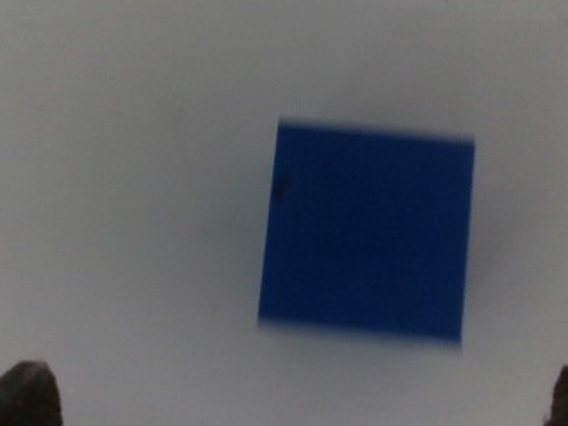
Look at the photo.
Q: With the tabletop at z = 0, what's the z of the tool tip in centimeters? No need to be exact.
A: 13
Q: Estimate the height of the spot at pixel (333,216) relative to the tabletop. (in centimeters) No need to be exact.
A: 5
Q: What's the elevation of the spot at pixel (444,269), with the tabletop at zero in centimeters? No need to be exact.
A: 5
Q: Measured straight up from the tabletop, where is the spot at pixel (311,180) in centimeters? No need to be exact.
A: 5
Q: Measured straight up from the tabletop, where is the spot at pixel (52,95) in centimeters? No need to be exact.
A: 0
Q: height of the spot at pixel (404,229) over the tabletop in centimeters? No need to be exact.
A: 5
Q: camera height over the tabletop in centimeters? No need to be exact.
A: 25
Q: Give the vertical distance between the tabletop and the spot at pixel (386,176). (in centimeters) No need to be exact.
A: 5
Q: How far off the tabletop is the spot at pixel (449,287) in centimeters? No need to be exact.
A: 5
